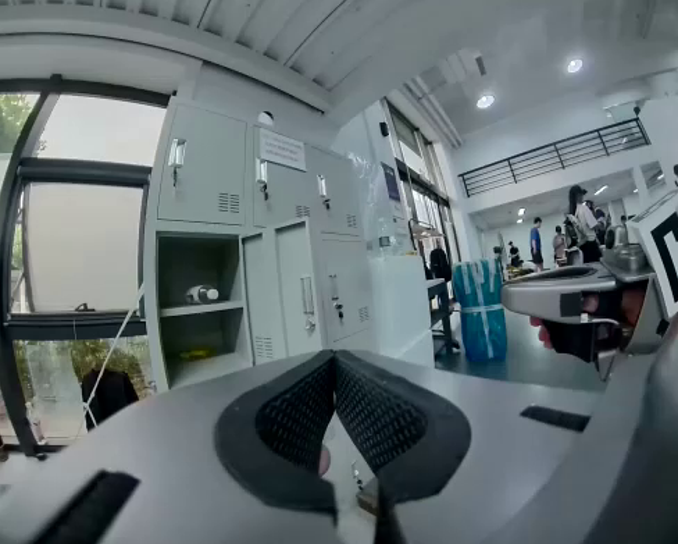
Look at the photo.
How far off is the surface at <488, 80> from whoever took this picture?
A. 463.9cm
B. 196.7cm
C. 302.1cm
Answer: C
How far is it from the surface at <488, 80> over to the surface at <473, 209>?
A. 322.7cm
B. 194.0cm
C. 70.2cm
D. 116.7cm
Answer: A
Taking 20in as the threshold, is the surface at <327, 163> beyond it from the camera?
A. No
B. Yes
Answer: B
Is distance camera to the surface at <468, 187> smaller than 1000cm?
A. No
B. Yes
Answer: B
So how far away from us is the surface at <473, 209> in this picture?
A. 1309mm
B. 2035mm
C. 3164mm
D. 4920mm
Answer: D
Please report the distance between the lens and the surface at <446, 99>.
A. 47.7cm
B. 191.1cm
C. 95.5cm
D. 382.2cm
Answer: D
